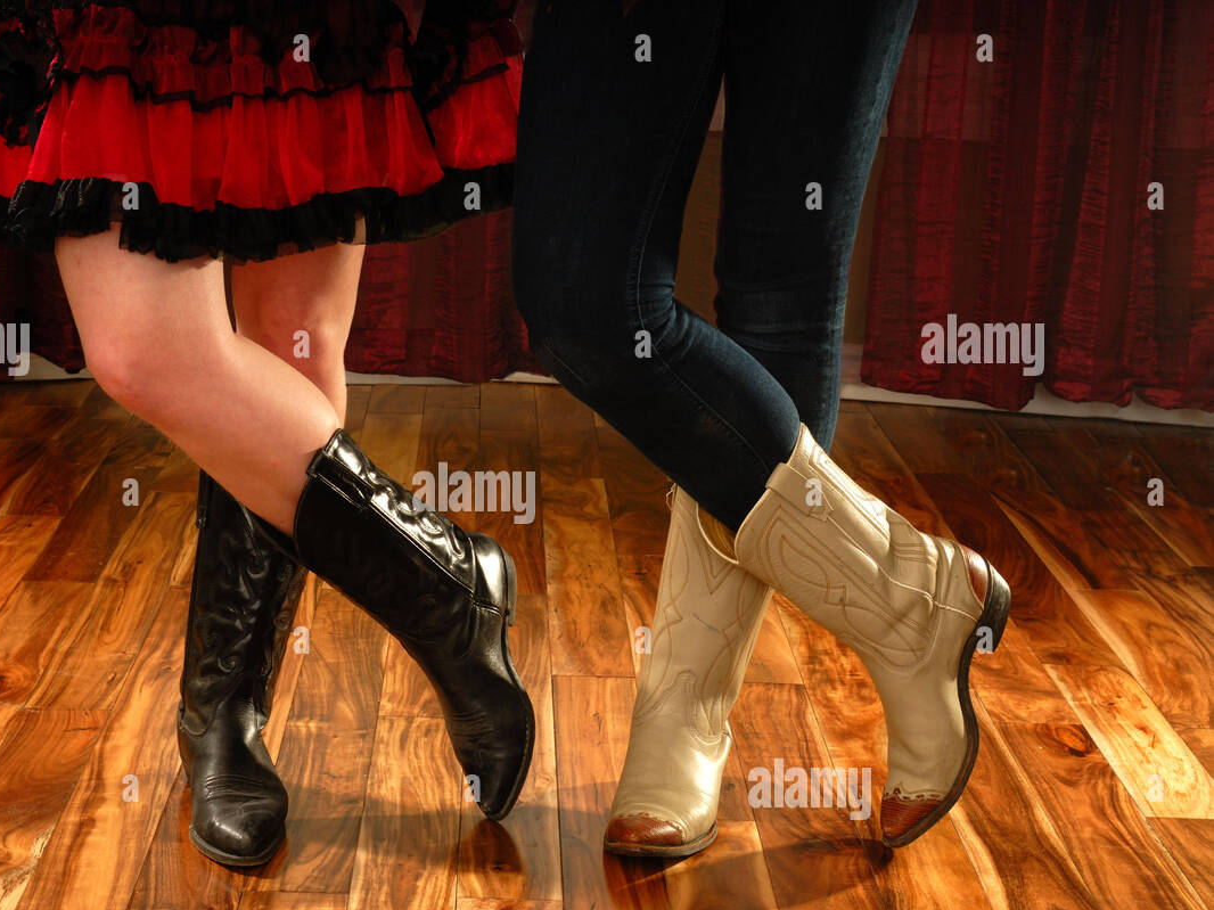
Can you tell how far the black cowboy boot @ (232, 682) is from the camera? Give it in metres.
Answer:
2.046 metres
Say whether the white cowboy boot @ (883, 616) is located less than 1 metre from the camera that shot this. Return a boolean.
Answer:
False
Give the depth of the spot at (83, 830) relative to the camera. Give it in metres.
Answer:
2.022 metres
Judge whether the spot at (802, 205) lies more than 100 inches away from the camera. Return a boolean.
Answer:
False
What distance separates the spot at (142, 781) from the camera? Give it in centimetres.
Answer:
211.7 centimetres
